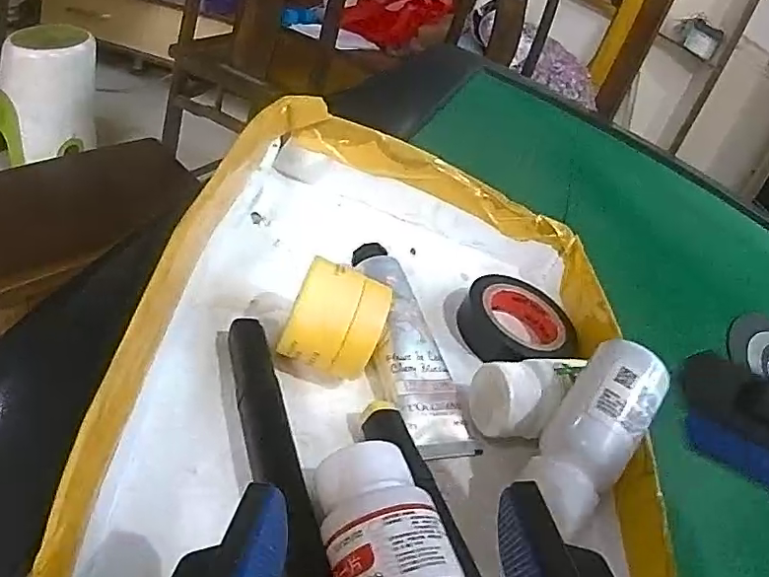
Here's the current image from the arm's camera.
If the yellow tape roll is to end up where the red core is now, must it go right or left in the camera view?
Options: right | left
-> right
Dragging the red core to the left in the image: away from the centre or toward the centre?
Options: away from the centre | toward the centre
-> toward the centre
